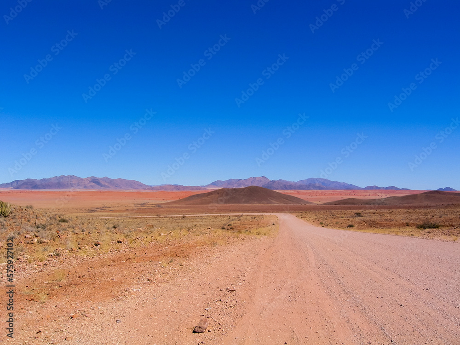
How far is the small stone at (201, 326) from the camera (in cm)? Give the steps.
Endpoints: (206, 317), (194, 332)
Actual size ≈ 35.3 cm
Apparent size = √((206 - 194)² + (332 - 317)²) = 19 px
Focal length ≈ 300 px
Distance = focal length × actual size / apparent size = 300 × 35.3 / 19 = 557.4 cm
